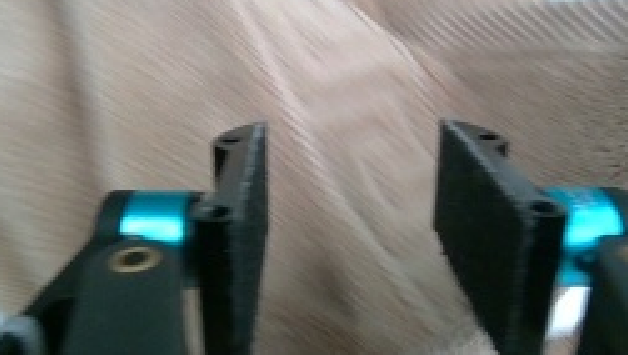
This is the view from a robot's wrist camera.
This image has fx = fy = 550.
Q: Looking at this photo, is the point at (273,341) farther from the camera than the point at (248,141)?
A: yep
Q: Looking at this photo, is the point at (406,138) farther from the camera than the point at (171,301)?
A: yep
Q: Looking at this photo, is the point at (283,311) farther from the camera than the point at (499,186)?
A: yep
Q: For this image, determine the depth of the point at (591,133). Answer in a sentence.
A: The point at (591,133) appears at a camera distance of 16.8 cm.
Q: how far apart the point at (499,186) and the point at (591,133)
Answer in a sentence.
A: The Euclidean distance from the point at (499,186) to the point at (591,133) measures 10.3 cm.
